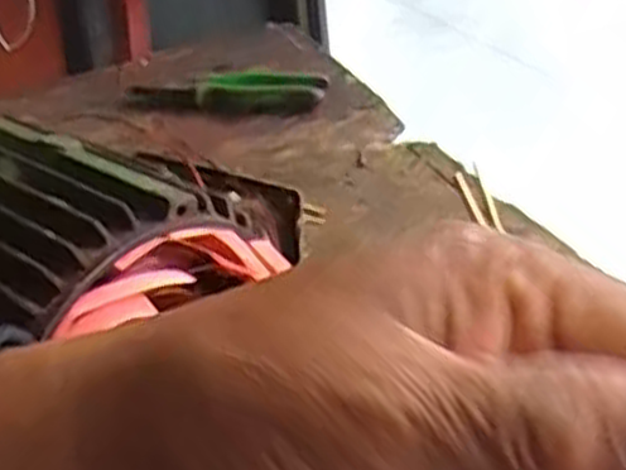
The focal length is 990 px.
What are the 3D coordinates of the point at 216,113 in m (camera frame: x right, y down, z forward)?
(-0.091, -0.115, 0.936)

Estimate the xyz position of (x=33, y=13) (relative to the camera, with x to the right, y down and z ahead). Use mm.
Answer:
(-289, -229, 1014)

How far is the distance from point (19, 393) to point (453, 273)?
95 millimetres

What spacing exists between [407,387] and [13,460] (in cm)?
8.8

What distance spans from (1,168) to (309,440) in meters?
0.355

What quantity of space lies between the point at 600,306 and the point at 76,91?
2.963ft

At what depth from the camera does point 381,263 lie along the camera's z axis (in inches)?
7.95

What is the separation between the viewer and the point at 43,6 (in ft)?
3.405

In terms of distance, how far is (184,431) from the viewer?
190 millimetres

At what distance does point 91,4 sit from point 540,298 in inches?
51.33

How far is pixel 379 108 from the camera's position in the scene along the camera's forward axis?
910 millimetres

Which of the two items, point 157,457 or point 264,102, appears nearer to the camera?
point 157,457

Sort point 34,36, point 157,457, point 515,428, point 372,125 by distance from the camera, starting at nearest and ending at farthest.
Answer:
point 515,428 → point 157,457 → point 372,125 → point 34,36

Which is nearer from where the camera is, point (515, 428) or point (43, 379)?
point (515, 428)

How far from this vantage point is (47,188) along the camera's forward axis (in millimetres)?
504

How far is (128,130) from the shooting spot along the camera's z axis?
940mm

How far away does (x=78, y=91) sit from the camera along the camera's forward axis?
1036mm

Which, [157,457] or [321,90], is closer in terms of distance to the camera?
[157,457]

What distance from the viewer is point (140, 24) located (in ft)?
3.636

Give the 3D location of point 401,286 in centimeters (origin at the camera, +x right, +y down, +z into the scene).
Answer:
(1.8, 1.0, 19.9)

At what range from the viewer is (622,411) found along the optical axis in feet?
0.550

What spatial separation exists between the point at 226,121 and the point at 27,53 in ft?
0.907

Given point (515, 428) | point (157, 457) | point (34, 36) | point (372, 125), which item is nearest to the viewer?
point (515, 428)
